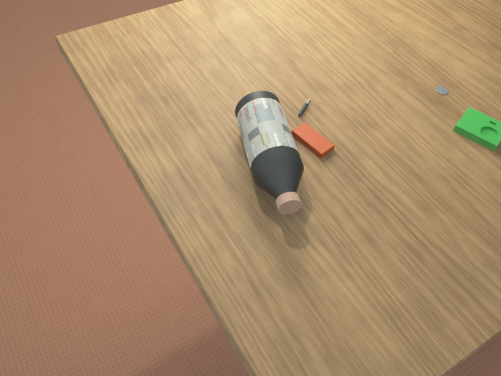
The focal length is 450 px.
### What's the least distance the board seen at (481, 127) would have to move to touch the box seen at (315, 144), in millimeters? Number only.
198

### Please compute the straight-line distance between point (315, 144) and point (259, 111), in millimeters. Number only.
102

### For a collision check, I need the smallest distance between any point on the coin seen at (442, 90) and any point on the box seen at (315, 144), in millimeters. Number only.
234

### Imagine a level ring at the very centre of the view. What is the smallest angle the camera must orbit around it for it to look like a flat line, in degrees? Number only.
52

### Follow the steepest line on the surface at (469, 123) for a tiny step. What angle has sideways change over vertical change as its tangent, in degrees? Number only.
90

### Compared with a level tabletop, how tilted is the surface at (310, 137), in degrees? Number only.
0

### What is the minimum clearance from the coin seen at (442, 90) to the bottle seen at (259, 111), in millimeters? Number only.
285

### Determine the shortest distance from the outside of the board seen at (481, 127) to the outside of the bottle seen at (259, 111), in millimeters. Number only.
266

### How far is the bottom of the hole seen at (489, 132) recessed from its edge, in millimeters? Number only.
5

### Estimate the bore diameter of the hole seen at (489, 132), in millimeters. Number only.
28

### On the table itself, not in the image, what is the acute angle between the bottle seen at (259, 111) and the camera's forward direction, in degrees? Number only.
15

